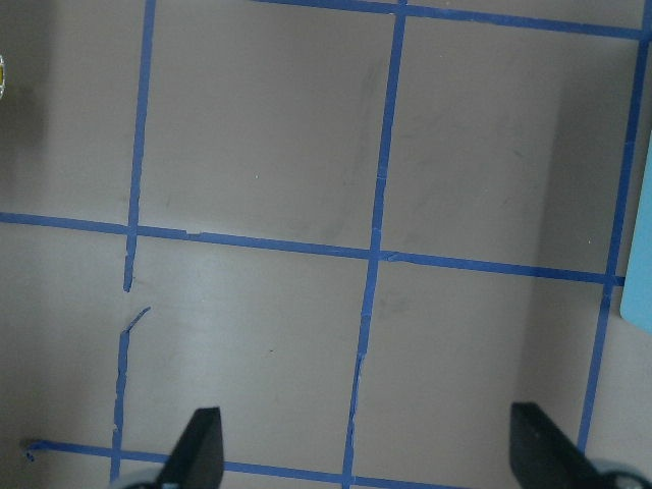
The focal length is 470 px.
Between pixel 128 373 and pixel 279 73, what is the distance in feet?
1.135

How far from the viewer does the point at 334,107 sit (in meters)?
0.466

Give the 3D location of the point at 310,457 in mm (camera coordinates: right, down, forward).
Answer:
(-23, 231, 501)

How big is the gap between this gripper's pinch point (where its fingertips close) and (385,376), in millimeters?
344

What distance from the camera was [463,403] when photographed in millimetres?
493

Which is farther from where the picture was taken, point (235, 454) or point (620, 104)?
point (235, 454)

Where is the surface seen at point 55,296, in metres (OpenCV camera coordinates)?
(-0.287, 0.058, 0.488)

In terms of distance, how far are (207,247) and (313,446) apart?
0.239 meters

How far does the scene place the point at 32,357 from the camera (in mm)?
494

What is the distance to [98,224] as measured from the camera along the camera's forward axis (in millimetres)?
480

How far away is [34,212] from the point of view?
18.87 inches

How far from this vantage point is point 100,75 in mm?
466

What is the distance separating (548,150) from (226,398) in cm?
41.6

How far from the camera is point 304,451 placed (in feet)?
1.641

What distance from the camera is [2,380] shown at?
49.7cm

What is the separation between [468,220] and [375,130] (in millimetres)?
130

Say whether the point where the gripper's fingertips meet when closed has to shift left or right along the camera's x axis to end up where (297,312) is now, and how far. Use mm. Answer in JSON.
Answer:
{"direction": "left", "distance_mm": 46}

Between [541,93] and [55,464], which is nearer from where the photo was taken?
[541,93]

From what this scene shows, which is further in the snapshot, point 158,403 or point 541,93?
point 158,403

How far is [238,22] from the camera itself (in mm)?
460

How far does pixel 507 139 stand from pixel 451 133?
0.183ft

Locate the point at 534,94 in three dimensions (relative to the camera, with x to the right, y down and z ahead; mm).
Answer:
(199, -145, 462)

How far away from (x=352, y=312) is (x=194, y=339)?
168 mm

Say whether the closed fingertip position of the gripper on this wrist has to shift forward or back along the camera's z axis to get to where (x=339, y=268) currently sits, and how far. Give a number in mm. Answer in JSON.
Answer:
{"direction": "forward", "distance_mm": 322}

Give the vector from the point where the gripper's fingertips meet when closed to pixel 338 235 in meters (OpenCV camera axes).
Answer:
(-0.004, -0.066, 0.319)
